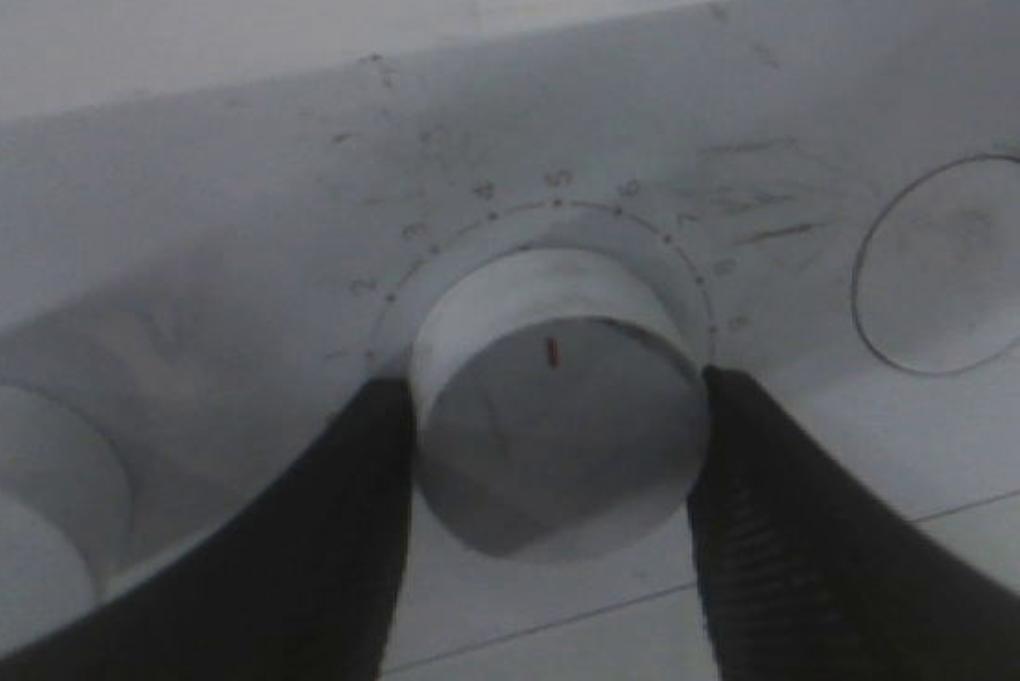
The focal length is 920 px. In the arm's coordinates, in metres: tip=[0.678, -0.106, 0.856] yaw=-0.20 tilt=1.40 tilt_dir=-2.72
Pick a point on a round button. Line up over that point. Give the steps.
Round button: at (963, 262)
Going straight down, the gripper lands at: (550, 444)
Gap right in the picture ≈ -0.014 m (as if seen from straight overhead; perspective puts the point's pixel right of the landing spot)
Gap up in the picture ≈ 0.001 m
Picture right, in the arm's axes = (cos(yaw), sin(yaw)) = (cos(-0.20), sin(-0.20)) = (0.980, -0.199)
Picture up, in the arm's axes = (-sin(yaw), cos(yaw)) = (0.199, 0.980)
Move = gap right × picture right + gap up × picture up = -0.014 × (0.980, -0.199) + 0.001 × (0.199, 0.980) = (-0.014, 0.004) m
New position = tip + move = (0.678, -0.106) + (-0.014, 0.004) = (0.664, -0.102) m
Length of the move = √((-0.014)² + 0.004²) = 0.015 m
Lined up before the move (within 0.02 m)? 0.015 < 0.02, so yes
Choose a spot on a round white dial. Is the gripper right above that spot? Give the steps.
Round white dial: at (567, 462)
Going straight down, the gripper lands at: (550, 444)
Gap right in the picture ≈ 0.006 m
Gap up in the picture ≈ 0.009 m
Picture right, in the arm's axes = (cos(yaw), sin(yaw)) = (cos(-0.20), sin(-0.20)) = (0.980, -0.199)
Picture up, in the arm's axes = (-sin(yaw), cos(yaw)) = (0.199, 0.980)
Move = gap right × picture right + gap up × picture up = 0.006 × (0.980, -0.199) + 0.009 × (0.199, 0.980) = (0.008, 0.008) m
New position = tip + move = (0.678, -0.106) + (0.008, 0.008) = (0.686, -0.098) m
Length of the move = √(0.008² + 0.008²) = 0.011 m
Lined up (within 0.02 m)? 0.011 < 0.02, so yes
